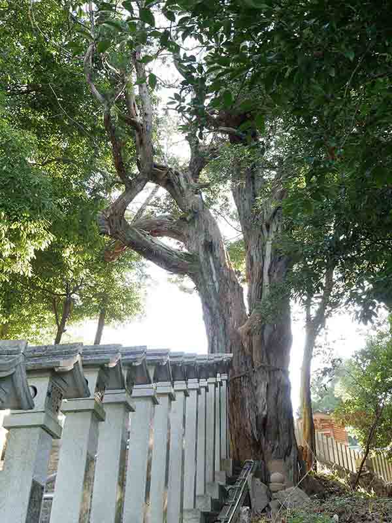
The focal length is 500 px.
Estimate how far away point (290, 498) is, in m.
5.215
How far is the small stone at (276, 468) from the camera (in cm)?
633.2
